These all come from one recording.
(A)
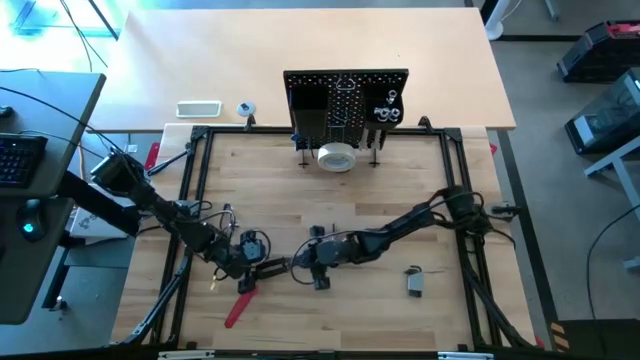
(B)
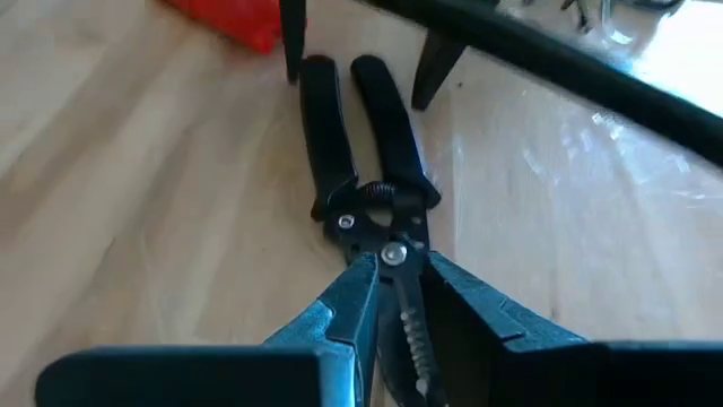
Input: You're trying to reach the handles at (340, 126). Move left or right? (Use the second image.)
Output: left
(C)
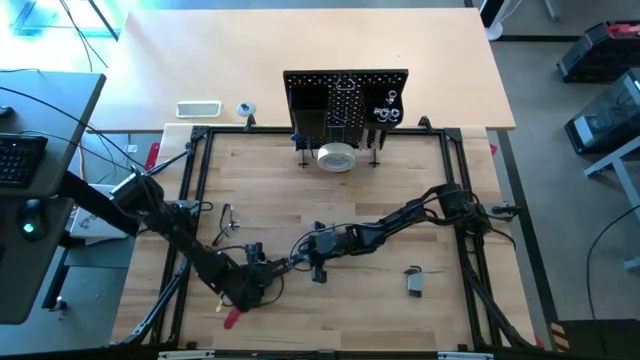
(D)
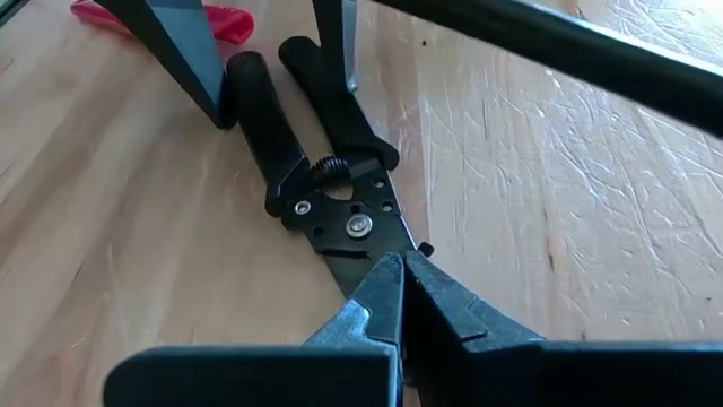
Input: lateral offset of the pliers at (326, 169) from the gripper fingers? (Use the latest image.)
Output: 0.028 m left
